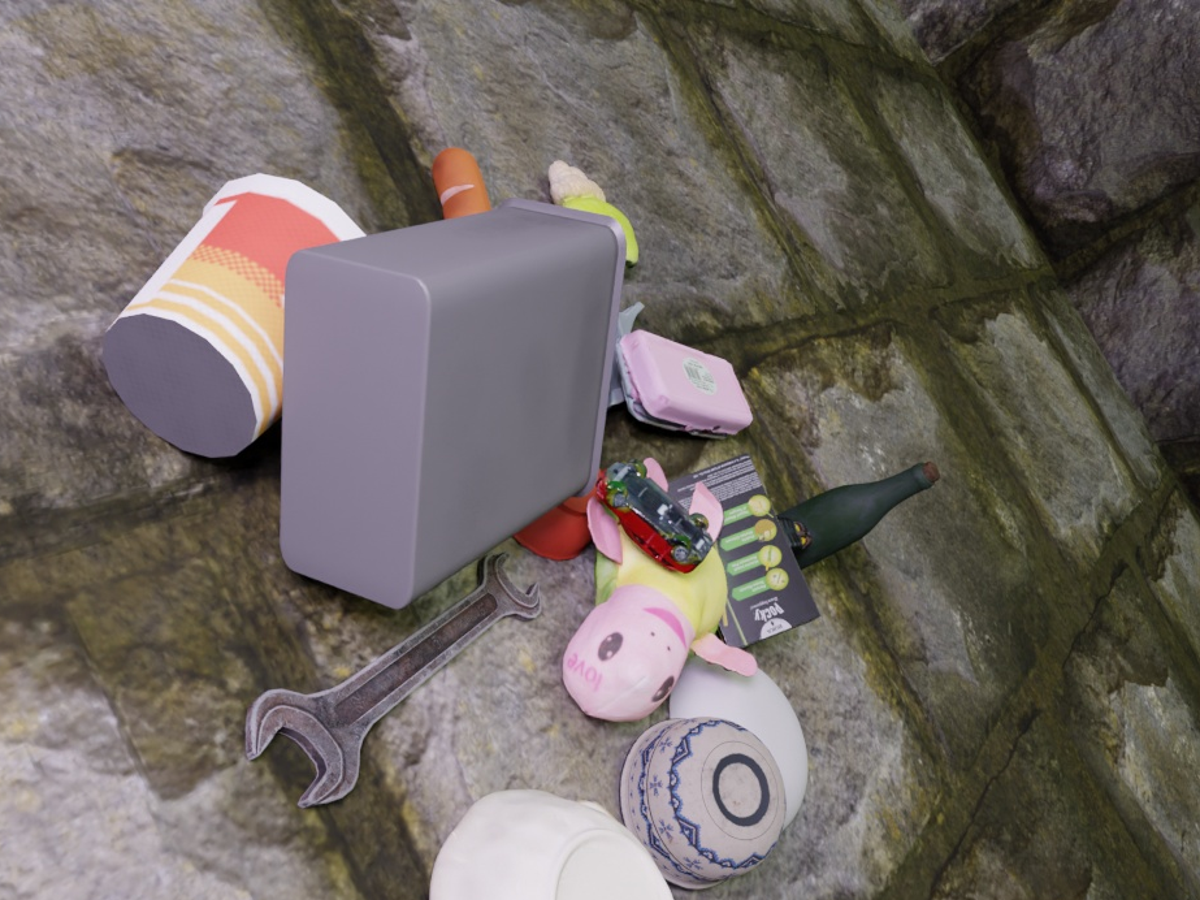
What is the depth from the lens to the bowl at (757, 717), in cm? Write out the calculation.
Opposite edges: (684, 666), (808, 779)
Physical size parallel to the image plane ≈ 12.9 cm
Apparent size = √((808 - 684)² + (779 - 666)²) = 168 px
Focal length ≈ 1190 px
Distance from the camera = focal length × physical size / apparent size = 1190 × 12.9 / 168 = 91.4 cm
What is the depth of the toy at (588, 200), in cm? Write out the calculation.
Opposite edges: (547, 171), (639, 247)
Physical size parallel to the image plane ≈ 11.0 cm
Apparent size = √((639 - 547)² + (247 - 171)²) = 119 px
Distance from the camera = focal length × physical size / apparent size = 1190 × 11.0 / 119 = 110.0 cm
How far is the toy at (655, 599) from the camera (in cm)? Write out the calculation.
Opposite edges: (599, 500), (599, 720)
Physical size parallel to the image plane ≈ 16.1 cm
Apparent size = 720 - 500 = 220 px
Distance from the camera = focal length × physical size / apparent size = 1190 × 16.1 / 220 = 87.1 cm
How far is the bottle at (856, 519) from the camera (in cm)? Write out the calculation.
Opposite edges: (791, 541), (937, 468)
Physical size parallel to the image plane ≈ 14.5 cm
Apparent size = √((937 - 791)² + (541 - 468)²) = 163 px
Distance from the camera = focal length × physical size / apparent size = 1190 × 14.5 / 163 = 105.9 cm
